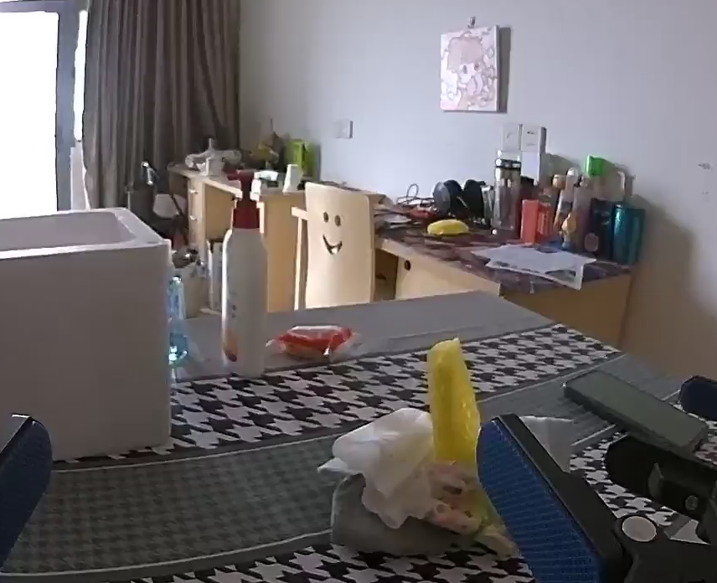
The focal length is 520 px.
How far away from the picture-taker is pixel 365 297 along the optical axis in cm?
134.4

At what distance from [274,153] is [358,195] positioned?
190.8 centimetres

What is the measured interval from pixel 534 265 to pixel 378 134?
4.435 ft

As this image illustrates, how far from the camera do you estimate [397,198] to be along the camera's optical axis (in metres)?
2.178

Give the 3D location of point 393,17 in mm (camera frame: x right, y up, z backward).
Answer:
(192, 1175, -2016)

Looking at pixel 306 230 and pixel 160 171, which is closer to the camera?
pixel 306 230

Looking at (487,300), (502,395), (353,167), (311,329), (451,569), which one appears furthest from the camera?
(353,167)

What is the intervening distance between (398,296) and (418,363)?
71.4 centimetres

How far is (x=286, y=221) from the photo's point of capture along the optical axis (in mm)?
2019

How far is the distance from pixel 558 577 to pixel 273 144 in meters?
3.169

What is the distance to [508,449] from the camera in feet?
0.333

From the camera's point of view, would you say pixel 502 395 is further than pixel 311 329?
No

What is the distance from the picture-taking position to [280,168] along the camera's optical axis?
3015 millimetres

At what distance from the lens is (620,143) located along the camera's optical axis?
1.256m

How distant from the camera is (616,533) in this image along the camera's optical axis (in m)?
0.073

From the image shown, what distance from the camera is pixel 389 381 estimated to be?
523 mm

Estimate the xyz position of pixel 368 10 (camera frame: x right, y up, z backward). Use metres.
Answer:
(0.095, 1.301, -2.163)

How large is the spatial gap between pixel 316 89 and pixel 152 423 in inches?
103.22

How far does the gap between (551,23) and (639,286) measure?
0.812 metres

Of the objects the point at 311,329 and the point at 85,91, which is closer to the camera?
the point at 311,329

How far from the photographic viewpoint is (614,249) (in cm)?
124.5

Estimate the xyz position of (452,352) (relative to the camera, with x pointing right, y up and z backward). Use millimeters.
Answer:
(64, -41, -344)

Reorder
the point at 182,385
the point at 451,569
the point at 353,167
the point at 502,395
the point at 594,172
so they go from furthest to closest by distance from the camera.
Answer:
the point at 353,167 → the point at 594,172 → the point at 502,395 → the point at 182,385 → the point at 451,569
